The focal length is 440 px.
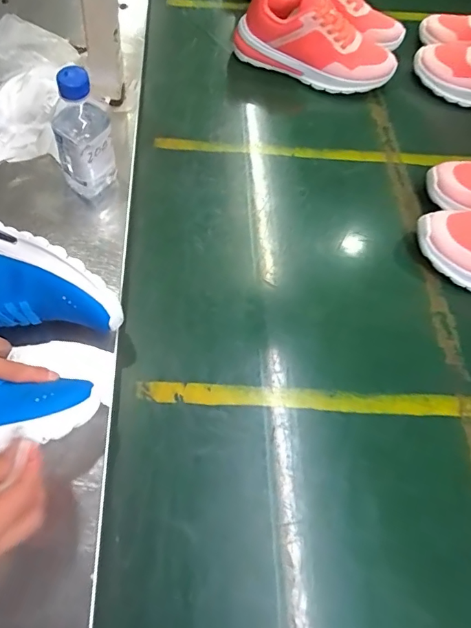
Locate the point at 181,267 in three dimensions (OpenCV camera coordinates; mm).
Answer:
(-72, -61, 528)

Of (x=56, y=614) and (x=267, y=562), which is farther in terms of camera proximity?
(x=267, y=562)

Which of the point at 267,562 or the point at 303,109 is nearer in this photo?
the point at 267,562

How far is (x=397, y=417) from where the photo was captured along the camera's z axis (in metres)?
0.514

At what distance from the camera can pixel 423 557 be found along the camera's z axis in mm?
476

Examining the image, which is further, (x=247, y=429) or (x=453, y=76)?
(x=453, y=76)

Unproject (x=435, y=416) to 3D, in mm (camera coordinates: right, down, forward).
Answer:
(197, 98, 523)

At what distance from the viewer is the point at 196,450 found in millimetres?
461

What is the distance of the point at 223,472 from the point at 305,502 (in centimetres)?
8.2

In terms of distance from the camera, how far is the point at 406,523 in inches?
19.05

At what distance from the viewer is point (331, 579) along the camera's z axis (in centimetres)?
45.5

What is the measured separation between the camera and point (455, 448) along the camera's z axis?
512mm

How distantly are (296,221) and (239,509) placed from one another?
0.353 metres

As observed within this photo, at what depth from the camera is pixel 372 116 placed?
2.299 feet

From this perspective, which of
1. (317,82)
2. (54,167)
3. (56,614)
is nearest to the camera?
(56,614)

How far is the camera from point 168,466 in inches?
17.93

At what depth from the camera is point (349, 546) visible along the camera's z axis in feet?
1.533

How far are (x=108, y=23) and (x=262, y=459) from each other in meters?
0.512

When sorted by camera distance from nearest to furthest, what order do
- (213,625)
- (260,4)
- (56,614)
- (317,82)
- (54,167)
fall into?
1. (56,614)
2. (213,625)
3. (54,167)
4. (260,4)
5. (317,82)

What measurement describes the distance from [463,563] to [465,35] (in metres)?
0.741

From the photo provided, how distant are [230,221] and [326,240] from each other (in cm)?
12.9

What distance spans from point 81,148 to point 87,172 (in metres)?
0.043

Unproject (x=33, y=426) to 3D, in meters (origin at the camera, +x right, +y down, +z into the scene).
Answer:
(-0.161, 0.085, 0.332)
